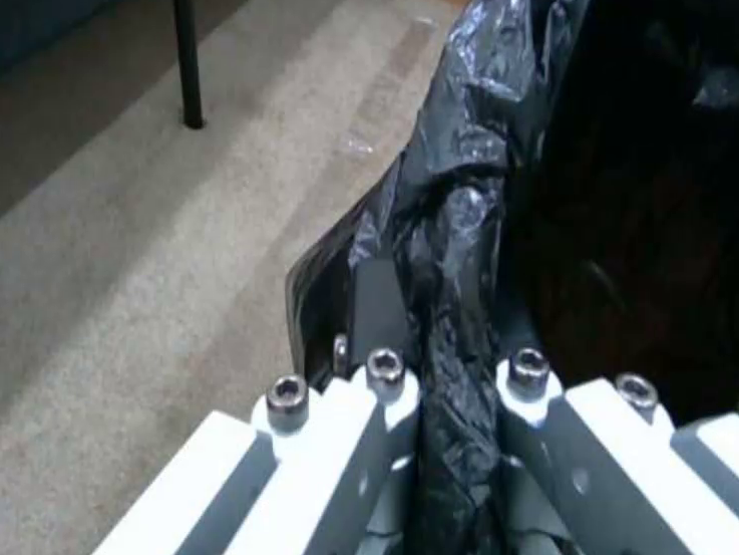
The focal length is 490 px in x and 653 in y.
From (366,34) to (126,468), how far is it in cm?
72.1

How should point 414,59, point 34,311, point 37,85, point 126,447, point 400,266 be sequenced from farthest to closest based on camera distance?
point 414,59 > point 37,85 > point 34,311 > point 126,447 > point 400,266

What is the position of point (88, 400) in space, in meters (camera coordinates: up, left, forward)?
(-0.083, 0.254, 0.449)

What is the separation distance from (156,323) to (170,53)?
439mm

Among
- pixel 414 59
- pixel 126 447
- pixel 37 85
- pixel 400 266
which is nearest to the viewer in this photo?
pixel 400 266

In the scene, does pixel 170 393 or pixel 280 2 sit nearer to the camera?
pixel 170 393

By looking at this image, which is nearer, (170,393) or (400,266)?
(400,266)

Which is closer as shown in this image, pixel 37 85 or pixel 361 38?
pixel 37 85

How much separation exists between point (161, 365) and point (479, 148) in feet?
1.43

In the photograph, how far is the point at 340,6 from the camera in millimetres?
989

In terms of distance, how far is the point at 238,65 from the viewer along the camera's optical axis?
804mm

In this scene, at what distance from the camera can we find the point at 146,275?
53.9 cm

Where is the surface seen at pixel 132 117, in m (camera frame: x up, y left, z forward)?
(0.169, 0.333, 0.688)

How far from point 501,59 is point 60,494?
432mm

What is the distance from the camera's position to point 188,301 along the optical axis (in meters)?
0.53

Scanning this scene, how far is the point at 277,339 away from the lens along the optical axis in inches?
20.32

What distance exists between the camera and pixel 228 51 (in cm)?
82.4

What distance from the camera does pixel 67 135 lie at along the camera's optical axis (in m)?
0.65

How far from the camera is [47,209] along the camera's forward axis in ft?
1.87

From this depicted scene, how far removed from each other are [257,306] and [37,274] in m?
0.23

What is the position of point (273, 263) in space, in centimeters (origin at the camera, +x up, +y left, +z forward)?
(1.3, 11.2, 57.4)

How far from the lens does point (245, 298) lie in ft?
1.77

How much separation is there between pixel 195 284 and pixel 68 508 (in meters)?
0.20
